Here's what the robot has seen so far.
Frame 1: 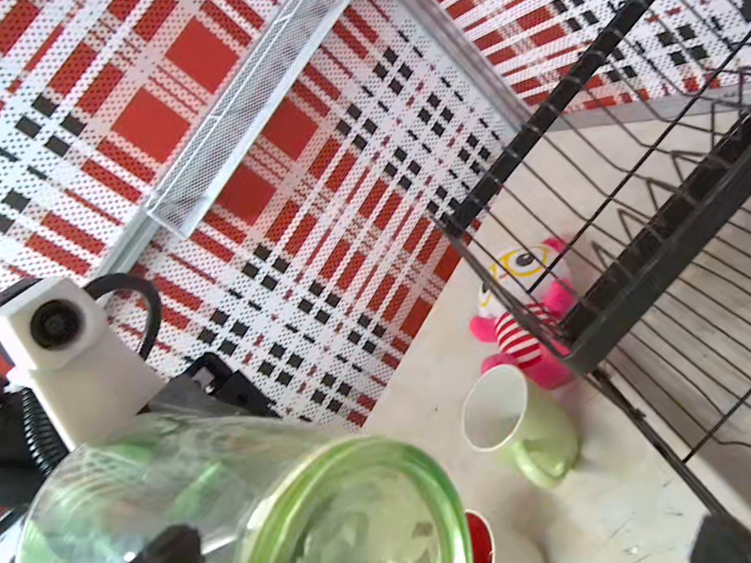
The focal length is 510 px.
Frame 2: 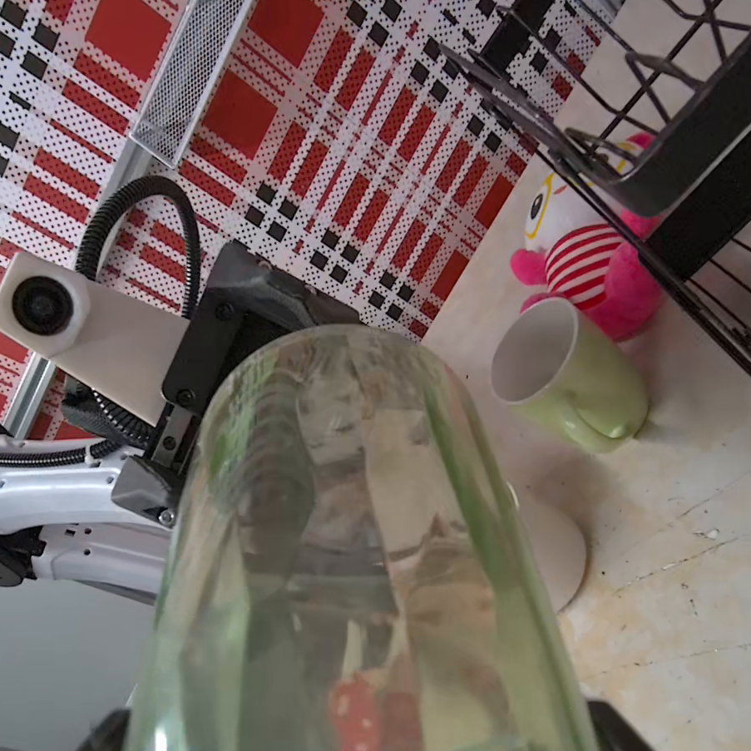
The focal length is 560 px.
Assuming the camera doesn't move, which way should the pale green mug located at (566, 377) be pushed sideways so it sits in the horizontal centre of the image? Left
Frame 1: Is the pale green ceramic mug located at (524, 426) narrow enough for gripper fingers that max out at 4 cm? No
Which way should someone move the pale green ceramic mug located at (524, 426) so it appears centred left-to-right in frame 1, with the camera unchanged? Left
